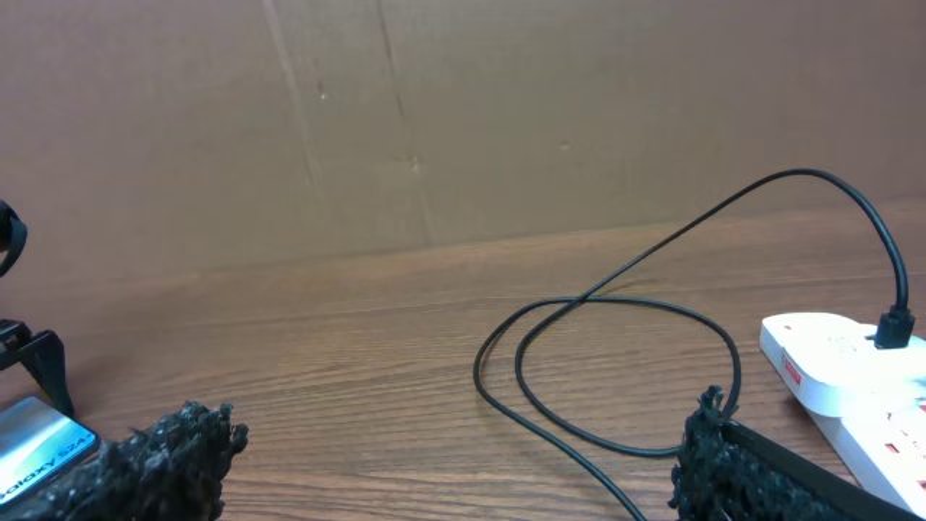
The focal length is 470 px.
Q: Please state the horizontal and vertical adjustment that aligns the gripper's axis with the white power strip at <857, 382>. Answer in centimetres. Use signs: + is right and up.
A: 21.4, -9.4
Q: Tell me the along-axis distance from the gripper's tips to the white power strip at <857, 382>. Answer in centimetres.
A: 13.1
